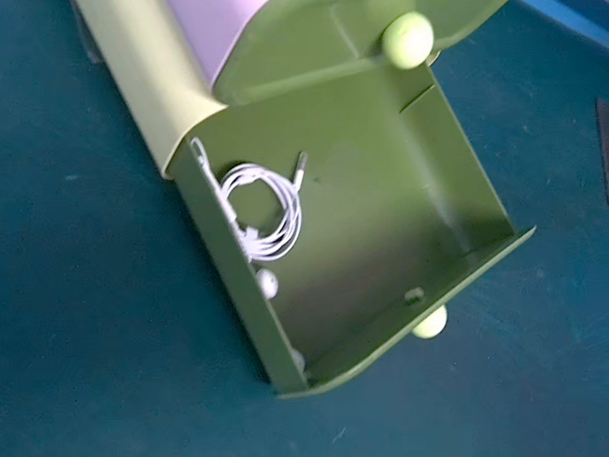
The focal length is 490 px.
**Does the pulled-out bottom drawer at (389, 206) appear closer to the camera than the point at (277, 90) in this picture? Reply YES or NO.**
NO

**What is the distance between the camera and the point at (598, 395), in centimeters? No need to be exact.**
Depth: 39cm.

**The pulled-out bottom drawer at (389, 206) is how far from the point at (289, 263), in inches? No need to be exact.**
3in or so.

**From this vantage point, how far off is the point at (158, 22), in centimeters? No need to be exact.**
Maybe 21cm.

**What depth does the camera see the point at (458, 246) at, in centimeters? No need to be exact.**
Roughly 35cm from the viewpoint.

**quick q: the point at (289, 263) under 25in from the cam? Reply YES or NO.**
YES

